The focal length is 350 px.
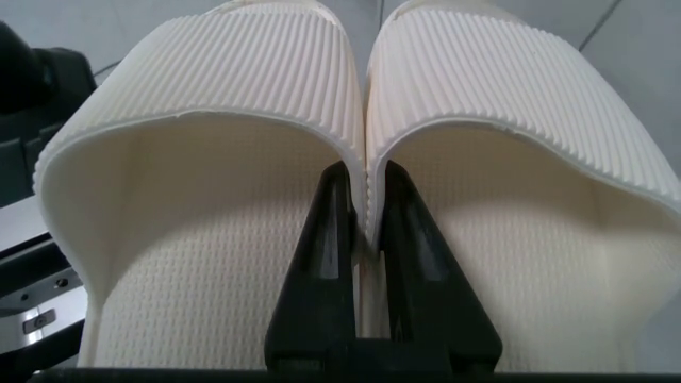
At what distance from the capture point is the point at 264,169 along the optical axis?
0.13 meters

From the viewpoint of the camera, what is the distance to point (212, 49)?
120mm

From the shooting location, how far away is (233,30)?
13.1cm

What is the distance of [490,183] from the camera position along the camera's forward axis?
0.431 ft

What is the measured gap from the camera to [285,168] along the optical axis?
132 millimetres

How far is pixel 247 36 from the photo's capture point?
0.412ft

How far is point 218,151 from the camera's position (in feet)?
0.43

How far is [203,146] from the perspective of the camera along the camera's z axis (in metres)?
0.13
